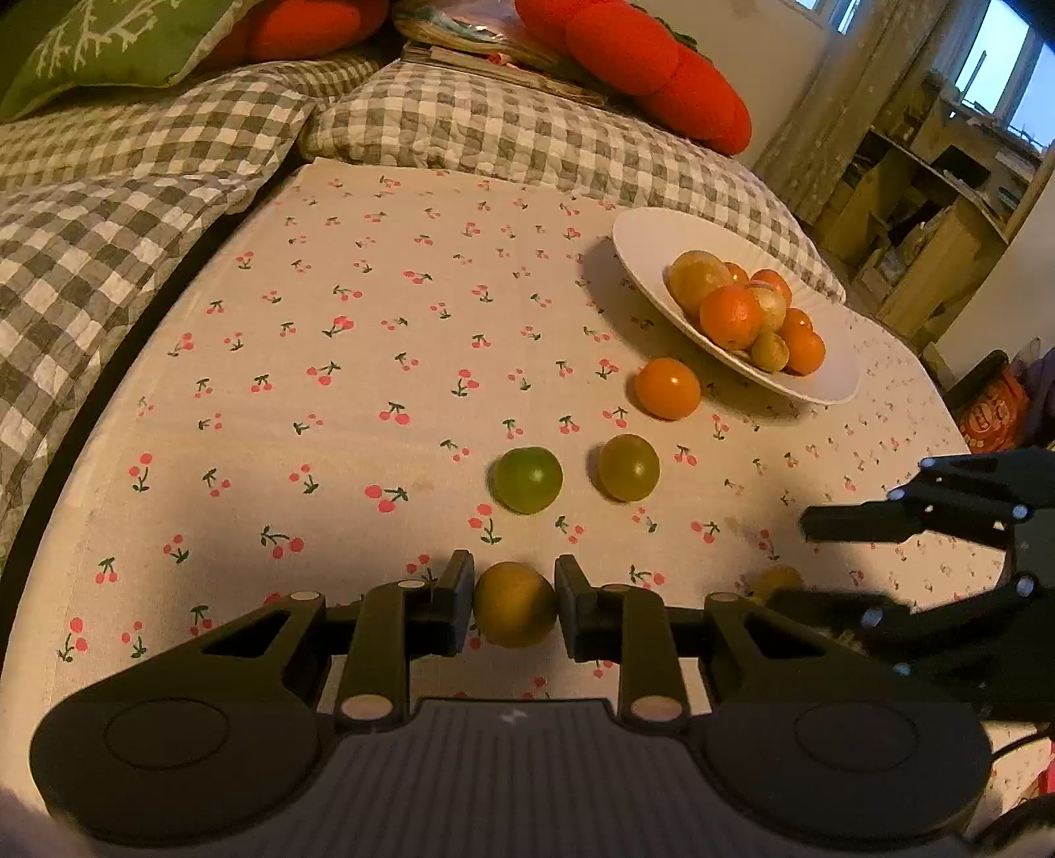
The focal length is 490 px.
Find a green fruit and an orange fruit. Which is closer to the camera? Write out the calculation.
Green fruit: at (529, 478), depth ≈ 19.4 cm
Orange fruit: at (730, 314), depth ≈ 26.9 cm
Depths: 19.4 < 26.9
Closer: green fruit
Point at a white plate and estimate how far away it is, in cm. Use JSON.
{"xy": [650, 239], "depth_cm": 32.9}
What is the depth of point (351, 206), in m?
0.312
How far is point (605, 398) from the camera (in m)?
0.260
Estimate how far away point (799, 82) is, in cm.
150.7
